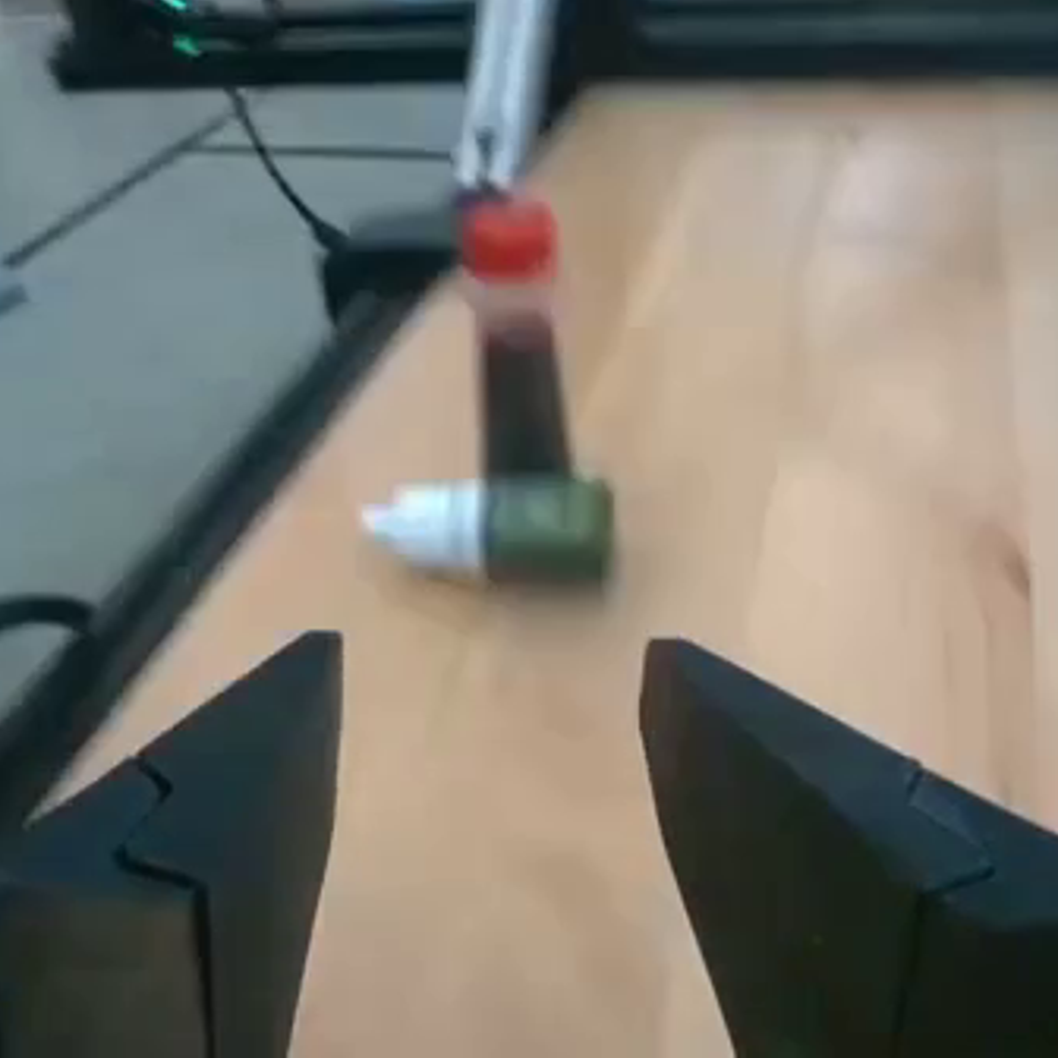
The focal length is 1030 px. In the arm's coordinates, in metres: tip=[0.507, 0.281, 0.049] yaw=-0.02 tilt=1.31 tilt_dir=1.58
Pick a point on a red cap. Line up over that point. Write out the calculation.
Red cap: pixel (508, 237)
Where the gripper would land: (544, 950)
Offset right in the image ≈ 0.007 m (measured parallel to the ground, though from here the point appears left of the landing spot)
Offset up in the image ≈ 0.091 m
Image right, in the arm's axes = (cos(yaw), sin(yaw)) = (cos(-0.02), sin(-0.02)) = (1.000, -0.020)
Image up, in the arm's axes = (-sin(yaw), cos(yaw)) = (0.020, 1.000)
Move = offset right × image right + offset up × image up = 0.007 × (1.000, -0.020) + 0.091 × (0.020, 1.000) = (0.009, 0.091) m
New position = tip + move = (0.507, 0.281) + (0.009, 0.091) = (0.516, 0.372) m
Distance to move = √(0.009² + 0.091²) = 0.091 m
Lined up before moving (within 0.02 m)? 0.091 ≥ 0.02, so no
